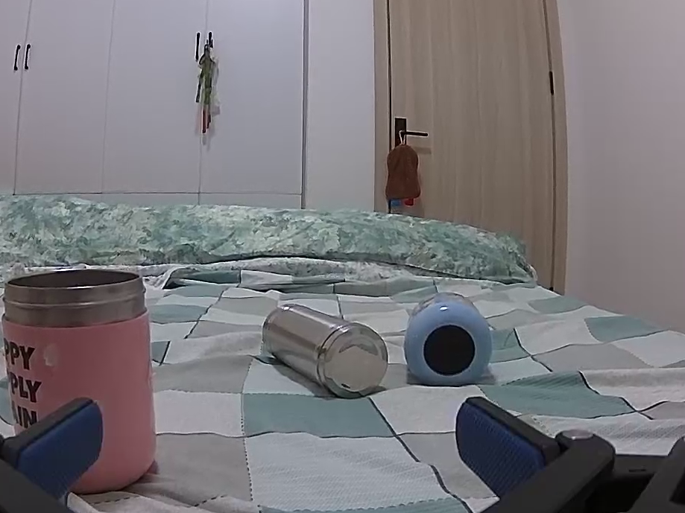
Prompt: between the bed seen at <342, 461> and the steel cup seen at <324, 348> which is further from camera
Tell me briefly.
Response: The steel cup is the more distant one.

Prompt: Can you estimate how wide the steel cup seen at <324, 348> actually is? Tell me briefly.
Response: Best guess: 5.9 cm.

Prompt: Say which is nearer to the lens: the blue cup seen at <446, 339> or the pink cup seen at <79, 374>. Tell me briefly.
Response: The pink cup is closer.

